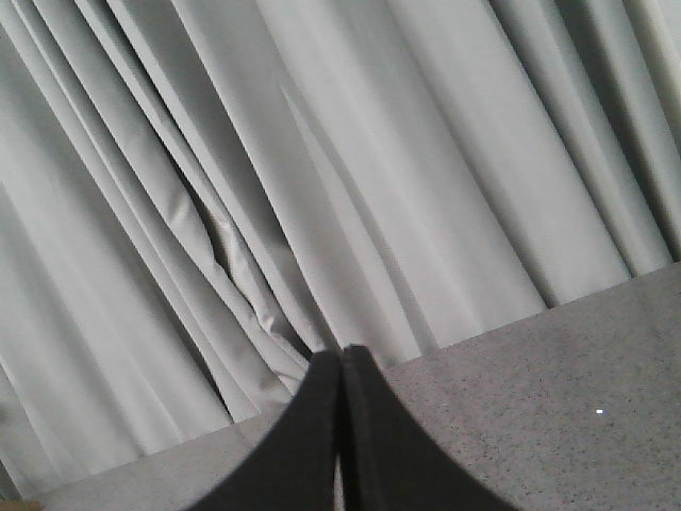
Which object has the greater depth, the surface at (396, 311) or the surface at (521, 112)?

surface at (396, 311)

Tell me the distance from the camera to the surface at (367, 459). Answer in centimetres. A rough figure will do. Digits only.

7

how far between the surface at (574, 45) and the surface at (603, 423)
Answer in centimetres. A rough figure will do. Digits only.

43

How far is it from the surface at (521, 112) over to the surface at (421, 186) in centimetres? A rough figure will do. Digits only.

15

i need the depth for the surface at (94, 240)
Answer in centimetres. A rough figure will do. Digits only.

82

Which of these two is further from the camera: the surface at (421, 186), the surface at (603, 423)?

surface at (421, 186)

